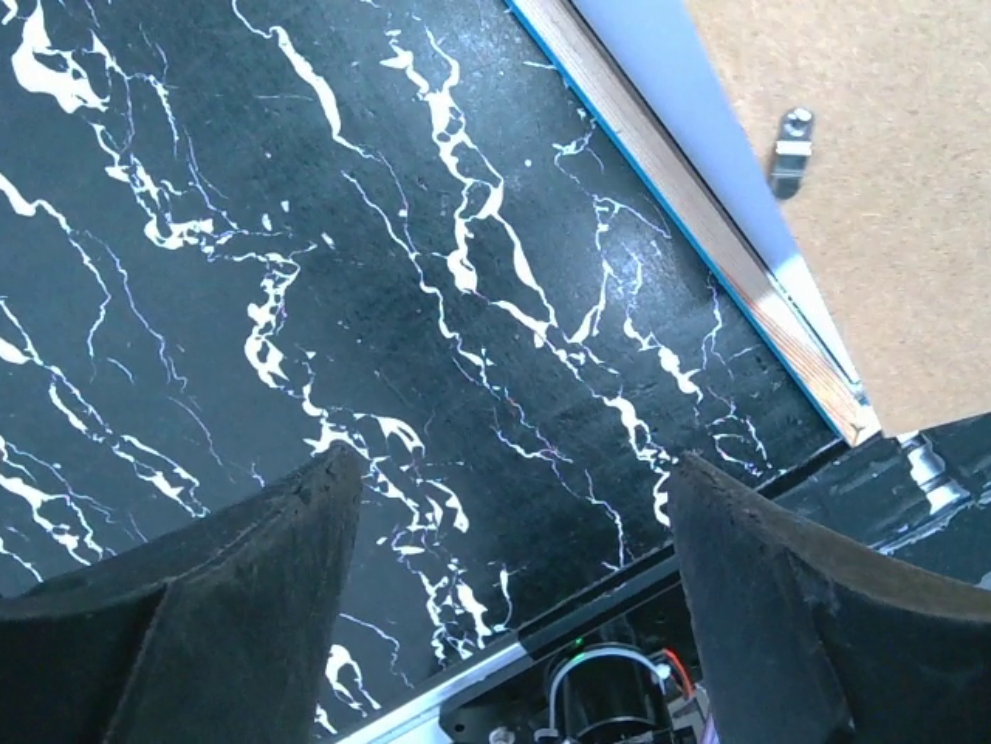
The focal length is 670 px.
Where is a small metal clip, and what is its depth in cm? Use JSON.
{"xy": [792, 155], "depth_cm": 16.9}
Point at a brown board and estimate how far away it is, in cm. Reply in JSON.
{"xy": [987, 213], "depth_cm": 16.8}
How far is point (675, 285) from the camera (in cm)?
32.2
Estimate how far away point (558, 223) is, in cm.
31.1
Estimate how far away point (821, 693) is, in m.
0.07
